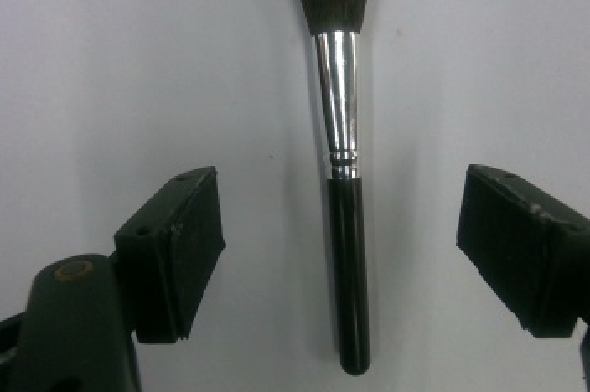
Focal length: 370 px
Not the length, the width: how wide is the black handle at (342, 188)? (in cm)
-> 1.1 centimetres
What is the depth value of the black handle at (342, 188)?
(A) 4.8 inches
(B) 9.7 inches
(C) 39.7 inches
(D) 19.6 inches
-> A
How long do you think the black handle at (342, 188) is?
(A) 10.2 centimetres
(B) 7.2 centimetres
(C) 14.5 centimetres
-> B
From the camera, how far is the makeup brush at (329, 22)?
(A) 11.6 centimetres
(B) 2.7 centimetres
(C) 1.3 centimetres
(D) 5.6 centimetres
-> A
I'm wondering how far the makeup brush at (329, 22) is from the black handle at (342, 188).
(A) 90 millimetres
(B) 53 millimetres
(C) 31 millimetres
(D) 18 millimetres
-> B
